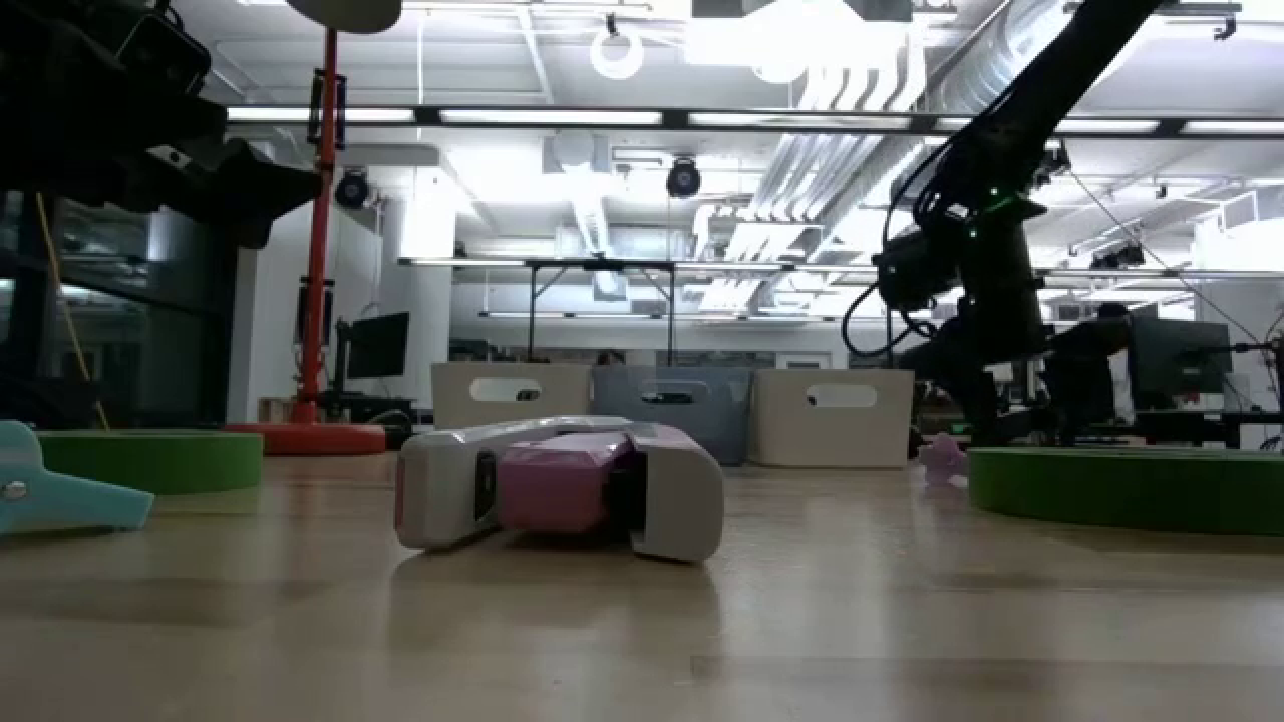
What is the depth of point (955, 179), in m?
0.586
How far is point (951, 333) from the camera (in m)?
0.621
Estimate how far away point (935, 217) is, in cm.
60.3
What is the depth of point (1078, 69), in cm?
53.3
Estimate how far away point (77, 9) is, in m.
0.395
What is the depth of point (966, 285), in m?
0.595
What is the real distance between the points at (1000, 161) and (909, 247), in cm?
11.2
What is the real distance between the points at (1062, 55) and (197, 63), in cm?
63.9
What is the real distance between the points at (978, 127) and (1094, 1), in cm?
11.8
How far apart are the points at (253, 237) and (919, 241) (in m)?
0.572
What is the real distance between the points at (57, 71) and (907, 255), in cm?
62.8
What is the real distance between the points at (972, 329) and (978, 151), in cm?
15.9
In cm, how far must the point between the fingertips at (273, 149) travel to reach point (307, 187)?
3.7
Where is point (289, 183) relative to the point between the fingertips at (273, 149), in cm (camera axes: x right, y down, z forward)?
-1.2, 0.8, 3.9
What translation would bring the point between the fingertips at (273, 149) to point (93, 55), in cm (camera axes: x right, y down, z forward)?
-6.2, -3.1, -4.3
